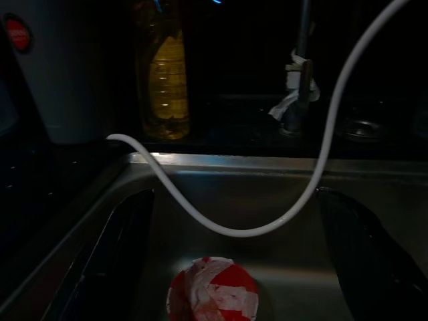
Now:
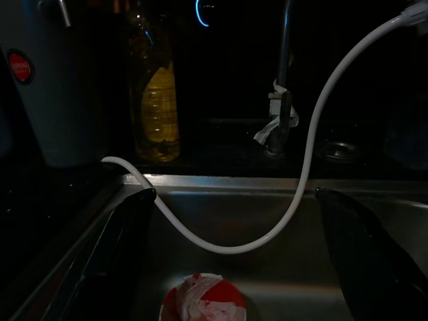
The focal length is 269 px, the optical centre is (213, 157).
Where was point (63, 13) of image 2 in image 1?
out of view
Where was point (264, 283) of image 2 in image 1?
[276, 268]
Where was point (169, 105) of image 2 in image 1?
[178, 79]
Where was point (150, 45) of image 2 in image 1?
[158, 10]
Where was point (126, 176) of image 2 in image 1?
[132, 154]
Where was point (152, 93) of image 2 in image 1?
[160, 65]
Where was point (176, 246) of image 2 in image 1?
[185, 228]
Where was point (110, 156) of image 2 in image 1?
[115, 134]
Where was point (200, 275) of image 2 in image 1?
[210, 258]
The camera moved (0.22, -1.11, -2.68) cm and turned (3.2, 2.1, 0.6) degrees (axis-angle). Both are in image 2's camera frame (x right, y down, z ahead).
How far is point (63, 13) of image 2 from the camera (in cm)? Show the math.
Match in image 1: out of view, so can't triangulate
Depth by eye ≈ 26.7 cm
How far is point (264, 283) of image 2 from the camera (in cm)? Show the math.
Match in image 1: (276, 268)
Lens distortion: small
Without the rotation = (276, 268) rotated by (-3.2, -2.1, -0.6) degrees = (268, 284)
Disparity in x = 268 − 264 = 4 px, too small to triangulate
Depth by eye ≈ 45.5 cm
